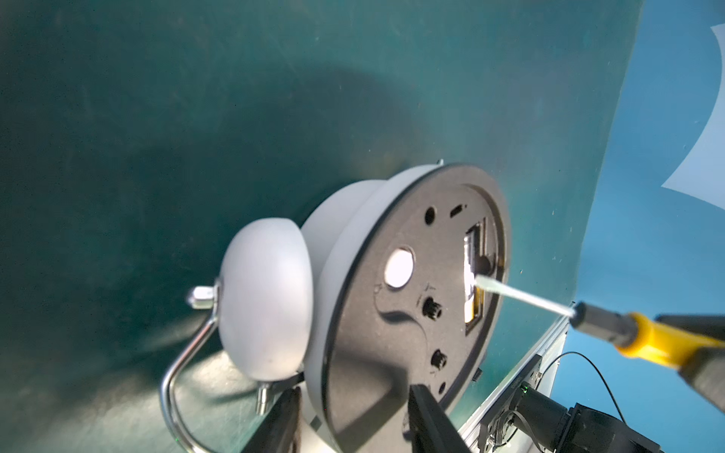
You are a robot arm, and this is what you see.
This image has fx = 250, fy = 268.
the screwdriver relative to the jaws, all three axes please
I need it in cm. No need to be exact. Use signs: + is left and down and forward. Answer: (-12, -1, 1)
